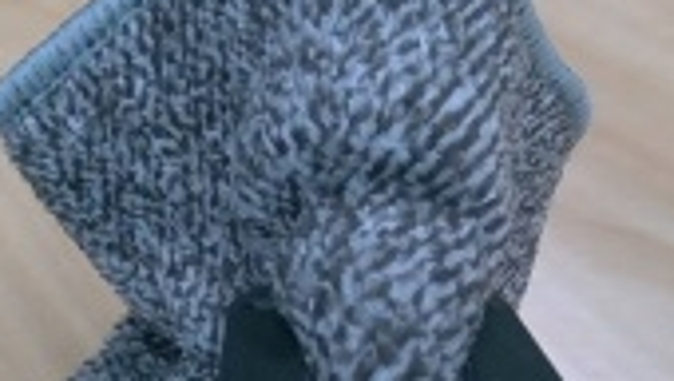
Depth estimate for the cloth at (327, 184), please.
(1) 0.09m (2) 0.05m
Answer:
1
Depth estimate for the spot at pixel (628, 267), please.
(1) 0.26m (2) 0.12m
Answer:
1
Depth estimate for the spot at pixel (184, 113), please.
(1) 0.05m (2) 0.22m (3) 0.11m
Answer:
3
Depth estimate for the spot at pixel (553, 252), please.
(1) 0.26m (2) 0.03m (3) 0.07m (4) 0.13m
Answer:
1
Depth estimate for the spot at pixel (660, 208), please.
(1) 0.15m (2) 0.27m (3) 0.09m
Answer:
2
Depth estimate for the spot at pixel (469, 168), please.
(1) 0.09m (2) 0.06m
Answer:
1
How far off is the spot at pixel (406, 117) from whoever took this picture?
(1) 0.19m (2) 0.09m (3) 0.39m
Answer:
2
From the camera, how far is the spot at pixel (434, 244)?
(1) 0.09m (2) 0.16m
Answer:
1
